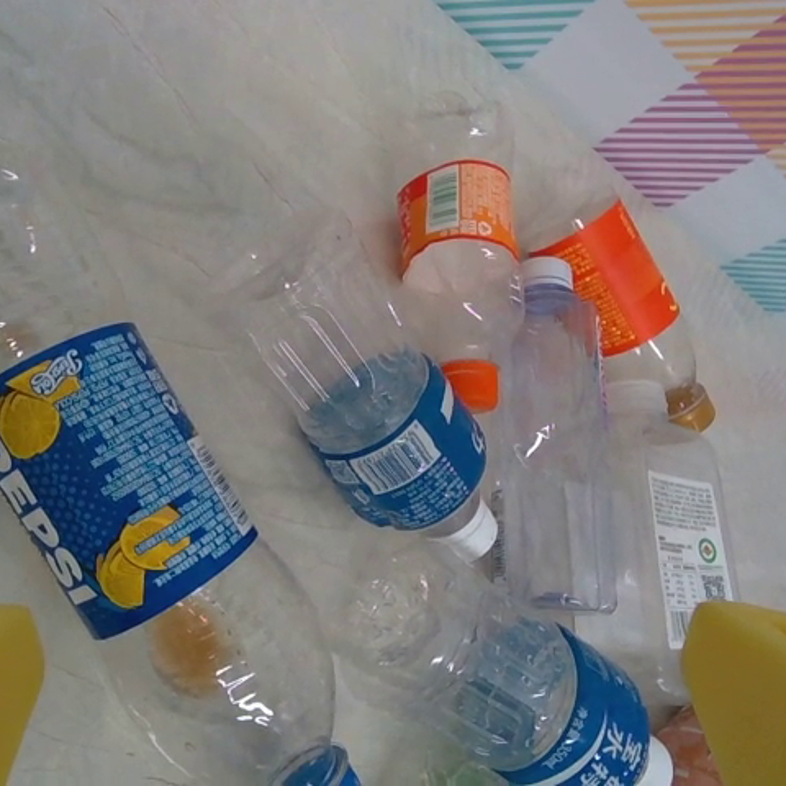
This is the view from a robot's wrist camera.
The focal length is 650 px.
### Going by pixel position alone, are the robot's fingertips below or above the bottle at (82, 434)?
Below.

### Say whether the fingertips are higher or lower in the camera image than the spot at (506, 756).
Higher.

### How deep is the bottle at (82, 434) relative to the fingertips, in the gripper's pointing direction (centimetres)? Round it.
8 cm.

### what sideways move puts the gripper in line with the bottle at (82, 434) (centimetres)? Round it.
7 cm left.

